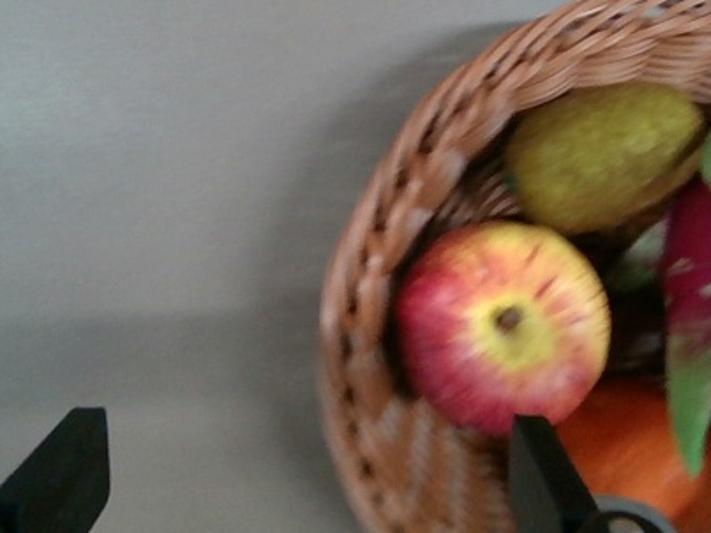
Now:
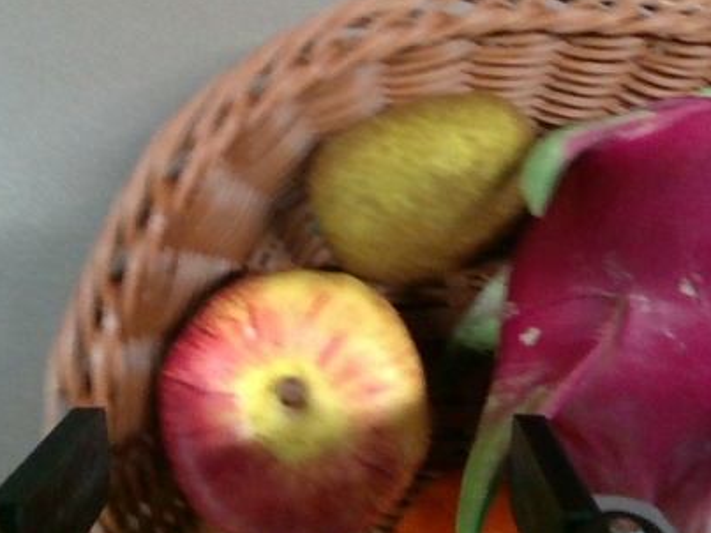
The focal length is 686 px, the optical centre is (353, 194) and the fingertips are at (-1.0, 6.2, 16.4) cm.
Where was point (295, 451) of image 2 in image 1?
[513, 363]
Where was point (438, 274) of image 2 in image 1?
[607, 227]
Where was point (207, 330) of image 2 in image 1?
[443, 270]
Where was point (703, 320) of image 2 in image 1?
out of view
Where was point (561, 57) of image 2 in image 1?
out of view
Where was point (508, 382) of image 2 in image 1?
[691, 324]
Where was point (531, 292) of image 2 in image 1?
[708, 252]
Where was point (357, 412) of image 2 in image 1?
[563, 335]
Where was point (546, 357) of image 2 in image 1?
out of view
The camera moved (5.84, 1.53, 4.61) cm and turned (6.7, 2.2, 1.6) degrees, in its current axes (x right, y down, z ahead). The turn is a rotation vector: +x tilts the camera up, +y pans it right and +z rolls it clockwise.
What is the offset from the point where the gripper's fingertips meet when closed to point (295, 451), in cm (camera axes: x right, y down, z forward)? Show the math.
In image 1: (513, 363)
Lens distortion: small
With the camera's turn undone = (513, 363) rotated by (-6.7, -2.2, -1.6) degrees = (497, 445)
Disparity in x = 497 − 295 = 202 px
Pixels from centre = 497 − 353 = 144 px
Depth = (focal length × move right − pixels from centre × move ahead) ÷ disparity = (686 × 5.84 − 144 × 4.61) ÷ 202 = (4006.24 − 663.84) ÷ 202 = 3342.4 ÷ 202 = 16.5 cm
Right of the camera = (x − centre x) × depth ÷ focal length = (295 − 353) × 16.5 ÷ 686 = -1.4 cm
Down from the camera = (y − centre y) × depth ÷ focal length = (451 − 194) × 16.5 ÷ 686 = 6.2 cm
From the fingertips = (right, down, depth) − fingertips = (-1.4, 6.2, 16.5) − (-1.0, 6.2, 16.4) = (-0.4, 0.0, 0.1) cm
If I closed now, would that point be between the fingertips? yes
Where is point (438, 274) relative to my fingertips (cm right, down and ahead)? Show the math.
In image 1: (607, 227)
Lens distortion: small
With the camera's turn undone = (607, 227) rotated by (-6.7, -2.2, -1.6) degrees = (582, 300)
Disparity in x = 582 − 438 = 144 px
Pixels from centre = 582 − 353 = 229 px
Depth = (focal length × move right − pixels from centre × move ahead) ÷ disparity = (686 × 5.84 − 229 × 4.61) ÷ 144 = (4006.24 − 1055.69) ÷ 144 = 2950.55 ÷ 144 = 20.5 cm
Right of the camera = (x − centre x) × depth ÷ focal length = (438 − 353) × 20.5 ÷ 686 = 2.5 cm
Down from the camera = (y − centre y) × depth ÷ focal length = (274 − 194) × 20.5 ÷ 686 = 2.4 cm
From the fingertips = (right, down, depth) − fingertips = (2.5, 2.4, 20.5) − (-1.0, 6.2, 16.4) = (3.5, -3.8, 4.1) cm
If I closed now, would that point be between the fingertips? no
